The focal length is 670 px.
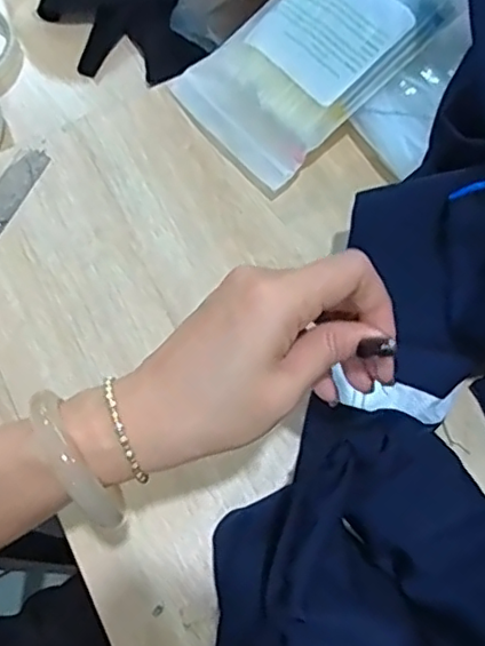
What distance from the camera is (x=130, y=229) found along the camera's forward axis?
0.454m

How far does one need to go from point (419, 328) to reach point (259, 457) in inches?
4.74

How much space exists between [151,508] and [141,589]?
1.78 inches

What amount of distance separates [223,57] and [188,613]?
1.210 ft

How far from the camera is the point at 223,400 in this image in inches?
10.79

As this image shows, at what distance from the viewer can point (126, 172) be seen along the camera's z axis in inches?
18.63

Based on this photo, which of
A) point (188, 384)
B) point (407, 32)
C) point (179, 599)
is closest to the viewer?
point (188, 384)

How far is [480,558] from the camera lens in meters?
0.305

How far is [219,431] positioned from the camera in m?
0.278

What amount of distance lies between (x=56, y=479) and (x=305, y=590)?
0.405 feet

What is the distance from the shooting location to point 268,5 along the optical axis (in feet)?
1.605

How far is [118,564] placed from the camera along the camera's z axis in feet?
1.234

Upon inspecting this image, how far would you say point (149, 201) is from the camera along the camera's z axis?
1.518 feet

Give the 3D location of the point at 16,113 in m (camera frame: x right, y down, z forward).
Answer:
(-0.184, -0.170, 0.551)

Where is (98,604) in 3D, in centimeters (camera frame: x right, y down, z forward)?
(-8.1, 15.8, 36.8)

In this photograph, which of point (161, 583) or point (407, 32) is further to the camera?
point (407, 32)

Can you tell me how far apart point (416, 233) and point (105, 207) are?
206mm

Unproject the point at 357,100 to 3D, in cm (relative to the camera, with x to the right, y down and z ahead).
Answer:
(7.5, -14.5, 45.1)

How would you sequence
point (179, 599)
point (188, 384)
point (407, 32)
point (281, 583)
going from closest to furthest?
point (188, 384)
point (281, 583)
point (179, 599)
point (407, 32)

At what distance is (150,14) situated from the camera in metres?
0.565

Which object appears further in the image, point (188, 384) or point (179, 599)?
point (179, 599)

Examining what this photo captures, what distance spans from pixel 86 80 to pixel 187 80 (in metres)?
0.117
